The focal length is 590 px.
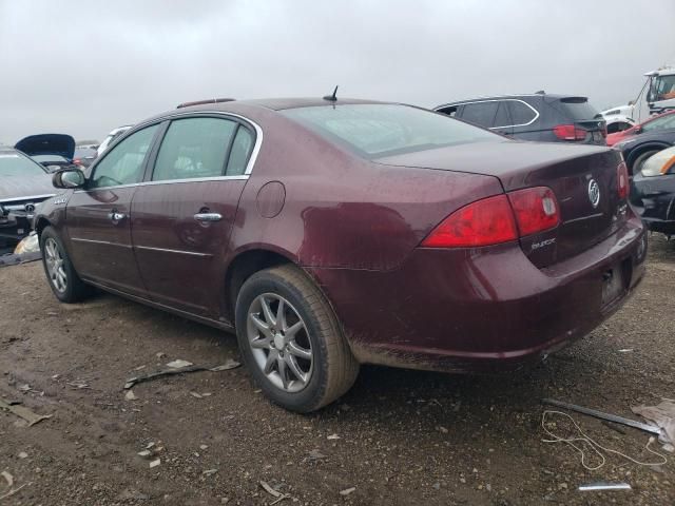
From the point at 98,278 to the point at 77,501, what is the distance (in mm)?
2397

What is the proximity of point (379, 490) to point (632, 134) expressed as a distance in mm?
11690

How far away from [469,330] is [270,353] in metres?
1.14

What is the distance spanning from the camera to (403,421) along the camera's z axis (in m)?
2.81

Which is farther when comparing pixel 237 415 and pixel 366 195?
pixel 237 415

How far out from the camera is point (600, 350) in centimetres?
348

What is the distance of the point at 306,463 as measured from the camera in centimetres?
252

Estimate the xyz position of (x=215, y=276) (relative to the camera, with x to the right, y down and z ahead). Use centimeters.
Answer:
(-66, 13, 318)

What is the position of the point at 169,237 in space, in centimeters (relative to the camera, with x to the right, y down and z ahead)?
(-98, -9, 344)

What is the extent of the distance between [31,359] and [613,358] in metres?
3.62

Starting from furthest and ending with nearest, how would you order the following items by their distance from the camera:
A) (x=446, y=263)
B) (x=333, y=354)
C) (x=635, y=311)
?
(x=635, y=311)
(x=333, y=354)
(x=446, y=263)

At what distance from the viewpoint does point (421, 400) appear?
2.99 m

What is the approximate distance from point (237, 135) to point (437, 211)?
4.72 feet

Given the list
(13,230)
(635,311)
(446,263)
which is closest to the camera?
(446,263)

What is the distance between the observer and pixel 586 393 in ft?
9.71

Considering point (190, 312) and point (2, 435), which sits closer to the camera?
point (2, 435)

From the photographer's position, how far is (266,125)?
3.10 metres

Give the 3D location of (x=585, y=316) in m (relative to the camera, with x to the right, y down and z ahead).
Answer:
(1.03, 0.27, 2.46)

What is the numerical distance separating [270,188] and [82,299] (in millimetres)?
2979

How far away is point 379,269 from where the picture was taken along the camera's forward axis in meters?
2.40

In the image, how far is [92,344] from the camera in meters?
4.10

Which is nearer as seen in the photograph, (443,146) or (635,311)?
(443,146)

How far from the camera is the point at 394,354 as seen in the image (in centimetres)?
248
